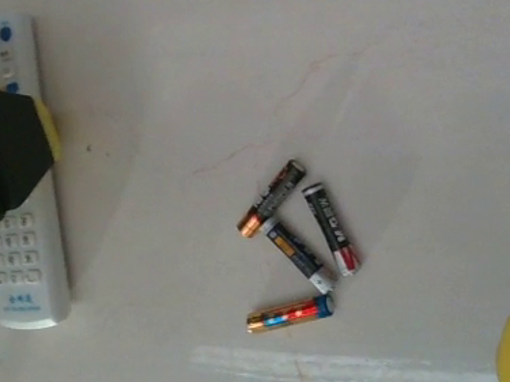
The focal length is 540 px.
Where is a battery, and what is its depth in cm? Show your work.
Location: (317, 199)
Edges: (311, 185), (353, 274)
Span in pixels = sqrt((353 - 311)**2 + (274 - 185)**2) = 98 px
Real span ~ 4.3 cm
Distance from the camera = focal length * real span / span in pixels = 540 * 4.3 / 98 = 23.7 cm
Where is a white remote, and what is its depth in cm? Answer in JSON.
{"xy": [25, 245], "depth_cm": 30.9}
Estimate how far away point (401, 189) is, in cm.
23.3
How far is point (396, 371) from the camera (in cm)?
23.7
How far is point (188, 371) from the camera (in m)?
0.284
